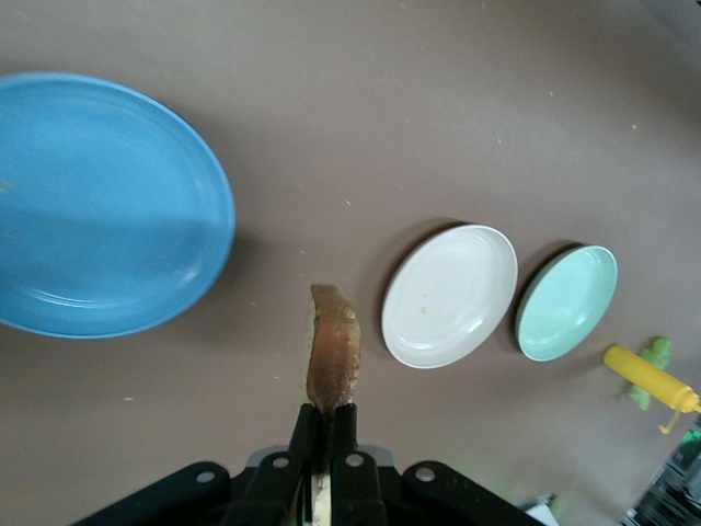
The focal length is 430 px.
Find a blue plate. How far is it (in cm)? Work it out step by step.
Position in the image: (117, 202)
Edges: (117, 84), (117, 334)
Span in the image = 334 − 84 = 250 px
Actual span ≈ 19.9 cm
Depth = focal length × actual span / span in the image = 430 × 19.9 / 250 = 34.2 cm
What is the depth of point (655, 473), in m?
1.362
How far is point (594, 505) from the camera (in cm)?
122.4
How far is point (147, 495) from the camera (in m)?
0.101
